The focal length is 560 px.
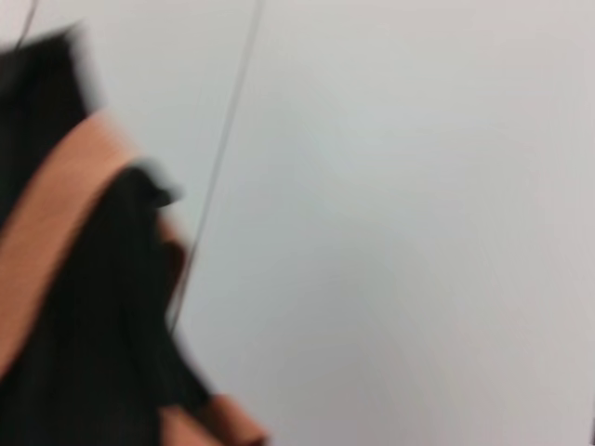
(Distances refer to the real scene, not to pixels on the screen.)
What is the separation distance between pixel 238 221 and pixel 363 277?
148 mm

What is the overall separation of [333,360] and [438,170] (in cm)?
19.8

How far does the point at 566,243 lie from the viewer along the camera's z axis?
460 mm

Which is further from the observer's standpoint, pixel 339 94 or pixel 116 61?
pixel 116 61

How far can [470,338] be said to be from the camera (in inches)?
18.63

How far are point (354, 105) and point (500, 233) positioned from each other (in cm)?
18.8

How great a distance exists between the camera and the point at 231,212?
588 millimetres

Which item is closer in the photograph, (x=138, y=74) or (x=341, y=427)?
(x=341, y=427)

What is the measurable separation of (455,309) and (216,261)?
0.24 meters

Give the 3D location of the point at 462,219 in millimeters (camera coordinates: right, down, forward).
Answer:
(139, -4, 495)

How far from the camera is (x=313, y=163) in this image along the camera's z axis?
0.56 meters

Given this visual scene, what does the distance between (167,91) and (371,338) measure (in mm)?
367

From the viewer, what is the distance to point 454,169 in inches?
19.93

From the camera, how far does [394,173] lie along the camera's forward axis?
52.7 centimetres

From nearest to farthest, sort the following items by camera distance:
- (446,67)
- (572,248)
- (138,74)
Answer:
(572,248), (446,67), (138,74)

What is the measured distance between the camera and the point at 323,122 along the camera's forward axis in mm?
566

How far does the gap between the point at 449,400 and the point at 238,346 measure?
0.20m

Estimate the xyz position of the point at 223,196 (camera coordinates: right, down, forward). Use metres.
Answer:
(-0.085, -0.030, 0.596)

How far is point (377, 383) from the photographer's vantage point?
0.50 m

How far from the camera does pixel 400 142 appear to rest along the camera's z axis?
0.53 metres

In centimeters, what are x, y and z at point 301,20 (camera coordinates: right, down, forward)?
(-0.2, -21.6, 60.0)

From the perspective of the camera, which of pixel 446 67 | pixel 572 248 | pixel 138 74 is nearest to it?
pixel 572 248

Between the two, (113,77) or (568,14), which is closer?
(568,14)
